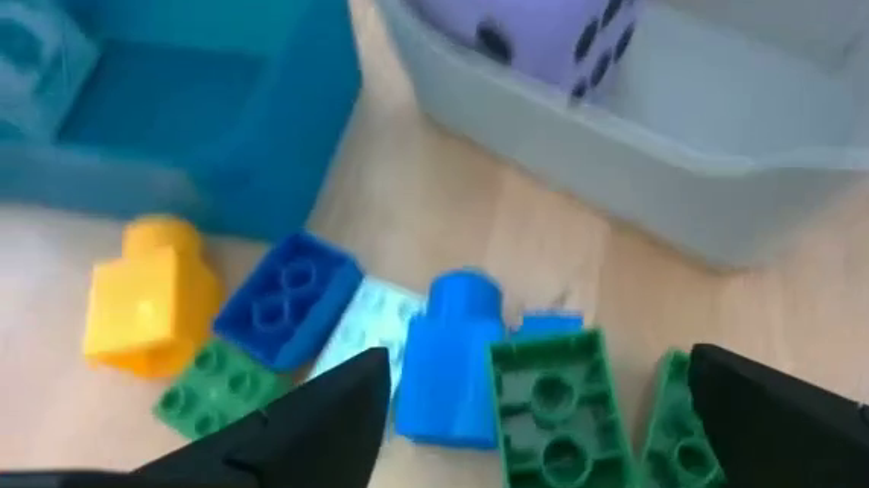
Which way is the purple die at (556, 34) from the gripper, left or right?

Right

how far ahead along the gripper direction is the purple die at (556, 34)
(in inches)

3.4 in

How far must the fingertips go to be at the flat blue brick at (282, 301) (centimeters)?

11.0 cm

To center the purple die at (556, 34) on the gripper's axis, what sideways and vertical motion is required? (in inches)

0.5 in to the right, 3.0 in up

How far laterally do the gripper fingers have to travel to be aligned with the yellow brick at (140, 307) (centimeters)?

13.2 cm to the left

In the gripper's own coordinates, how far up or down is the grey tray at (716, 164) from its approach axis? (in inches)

1.4 in up

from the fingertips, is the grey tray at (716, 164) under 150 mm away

Yes

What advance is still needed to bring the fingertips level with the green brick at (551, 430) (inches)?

0.3 in

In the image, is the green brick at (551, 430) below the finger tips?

Yes

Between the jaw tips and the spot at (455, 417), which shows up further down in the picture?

The spot at (455, 417)

